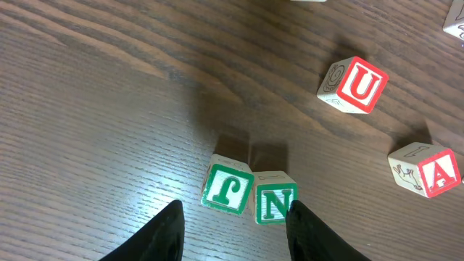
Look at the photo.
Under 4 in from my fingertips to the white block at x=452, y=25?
no
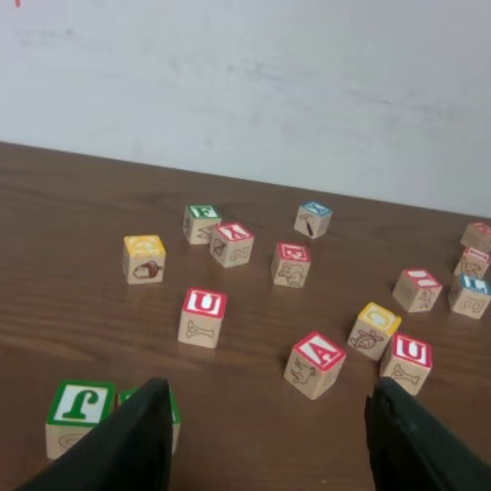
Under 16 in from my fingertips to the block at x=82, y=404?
yes
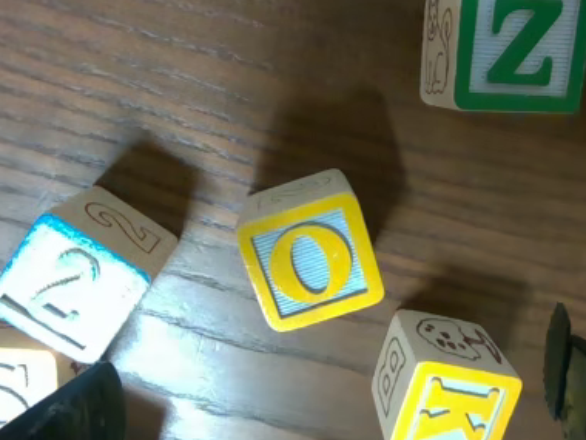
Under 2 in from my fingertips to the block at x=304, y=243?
yes
